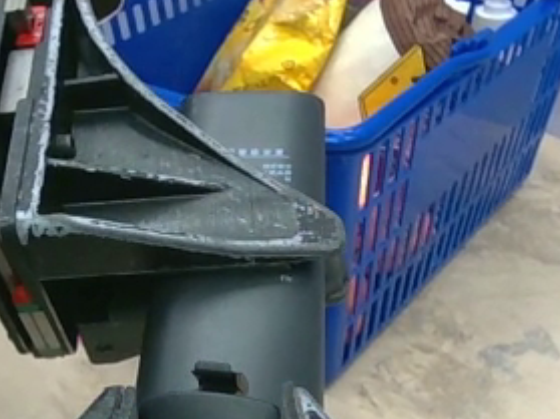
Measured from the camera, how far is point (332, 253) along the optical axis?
0.675 feet

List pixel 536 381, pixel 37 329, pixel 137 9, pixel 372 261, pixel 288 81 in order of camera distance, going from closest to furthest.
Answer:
pixel 37 329 < pixel 372 261 < pixel 536 381 < pixel 288 81 < pixel 137 9

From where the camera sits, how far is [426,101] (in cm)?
42.0

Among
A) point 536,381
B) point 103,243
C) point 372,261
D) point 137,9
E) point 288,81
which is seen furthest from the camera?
point 137,9

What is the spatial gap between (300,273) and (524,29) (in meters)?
0.347

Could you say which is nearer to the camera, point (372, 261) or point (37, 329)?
point (37, 329)

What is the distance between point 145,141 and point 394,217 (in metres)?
0.261

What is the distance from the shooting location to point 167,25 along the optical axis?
648 millimetres

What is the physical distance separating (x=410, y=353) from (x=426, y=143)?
0.158 m

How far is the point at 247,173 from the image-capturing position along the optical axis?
21.9 cm

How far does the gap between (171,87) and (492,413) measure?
36.7cm

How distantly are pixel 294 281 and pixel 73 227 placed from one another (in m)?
0.058

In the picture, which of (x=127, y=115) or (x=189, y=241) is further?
(x=127, y=115)

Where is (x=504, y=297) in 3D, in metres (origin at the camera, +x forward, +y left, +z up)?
(0.590, -0.164, -0.066)

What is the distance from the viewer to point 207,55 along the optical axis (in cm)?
69.3

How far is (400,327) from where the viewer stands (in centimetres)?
56.2

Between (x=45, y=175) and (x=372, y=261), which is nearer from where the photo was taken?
(x=45, y=175)

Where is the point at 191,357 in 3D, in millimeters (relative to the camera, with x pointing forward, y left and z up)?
(188, 22, -36)

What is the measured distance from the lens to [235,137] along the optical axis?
0.239 meters

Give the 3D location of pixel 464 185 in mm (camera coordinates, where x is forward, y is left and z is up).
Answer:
(553, -124, 15)

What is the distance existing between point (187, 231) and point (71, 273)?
0.032 meters

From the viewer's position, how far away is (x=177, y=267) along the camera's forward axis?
202 mm

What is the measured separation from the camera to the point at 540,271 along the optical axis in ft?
2.018
